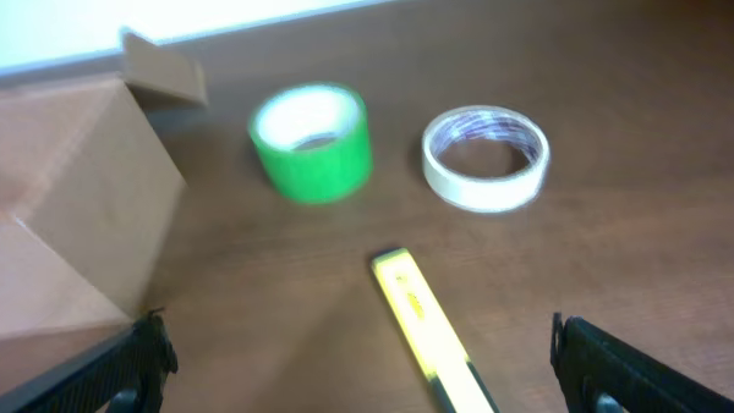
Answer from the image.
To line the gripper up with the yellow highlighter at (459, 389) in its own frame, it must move 97 mm down.
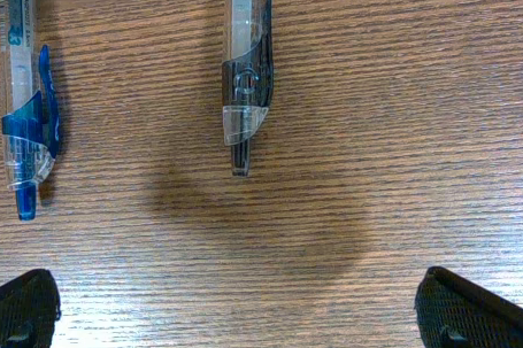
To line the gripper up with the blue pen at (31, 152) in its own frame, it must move 23 mm up.
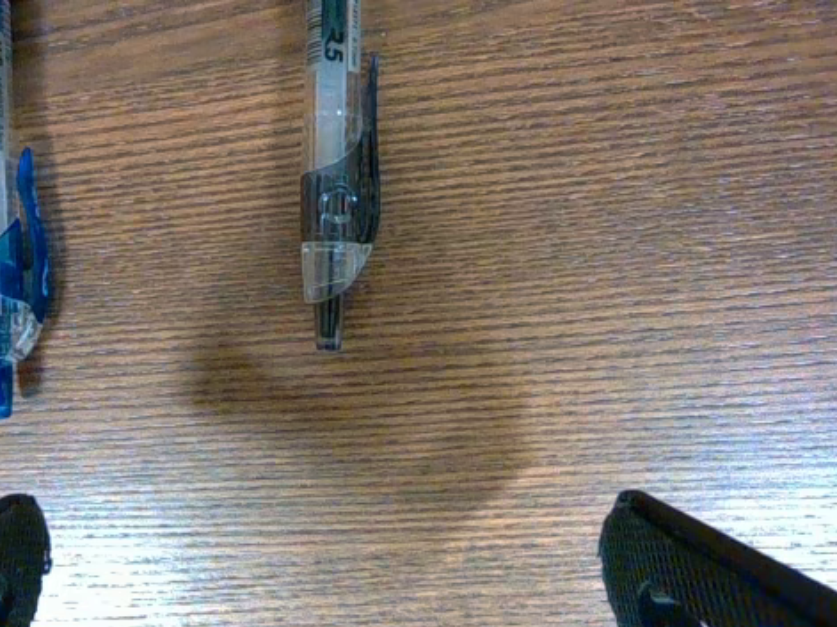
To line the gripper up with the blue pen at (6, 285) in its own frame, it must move 28 mm up.
